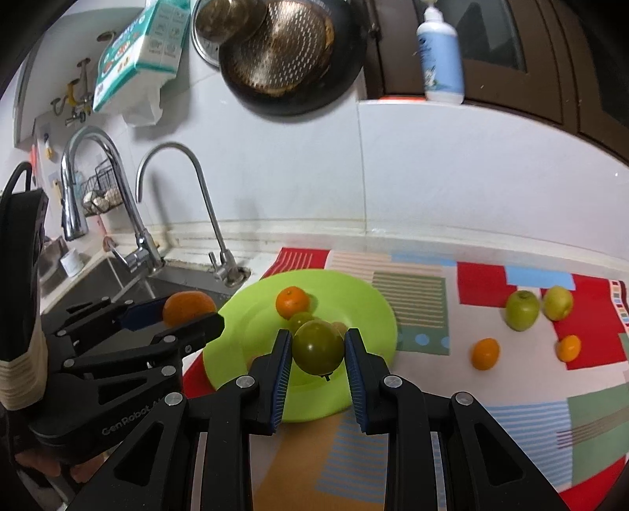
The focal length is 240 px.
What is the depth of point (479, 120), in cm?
22.3
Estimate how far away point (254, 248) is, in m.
0.464
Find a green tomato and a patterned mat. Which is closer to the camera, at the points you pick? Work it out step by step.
Green tomato: pixel (318, 346), depth ≈ 11.1 cm
Patterned mat: pixel (471, 283), depth ≈ 29.7 cm
Compare the depths: 11.1 < 29.7
Closer: green tomato
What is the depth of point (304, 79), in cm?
23.8
